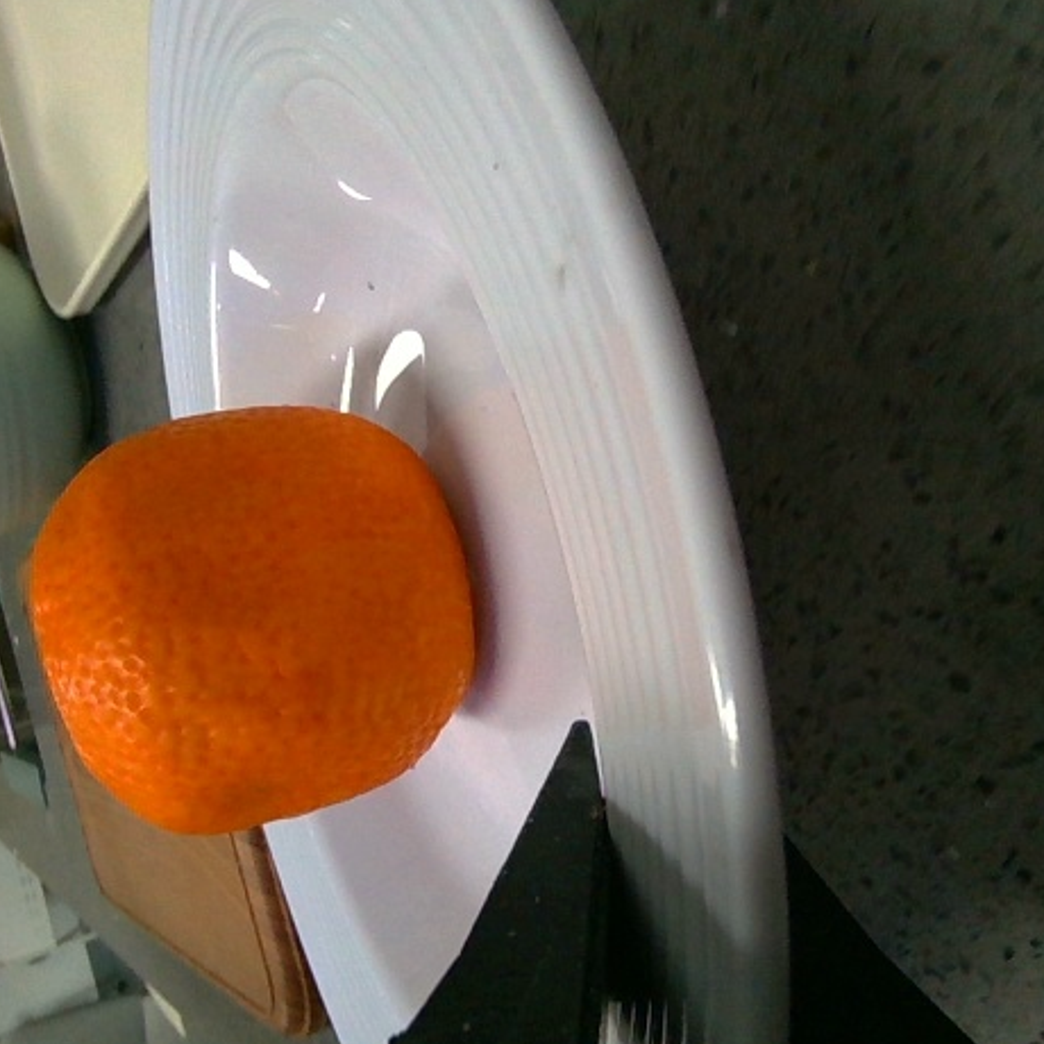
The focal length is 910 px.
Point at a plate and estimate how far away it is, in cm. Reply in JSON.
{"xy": [491, 262], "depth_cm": 7.5}
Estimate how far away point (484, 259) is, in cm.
7.6
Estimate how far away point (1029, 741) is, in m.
0.11
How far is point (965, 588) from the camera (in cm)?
11.0
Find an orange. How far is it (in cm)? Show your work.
Location: (253, 613)
Endpoints: (43, 670), (466, 558)
Span in the image = sqrt((466 - 43)^2 + (670 - 558)^2) = 438 px
Physical span: about 6.5 cm
Depth = focal length * physical span / span in the image = 910 * 6.5 / 438 = 13.5 cm
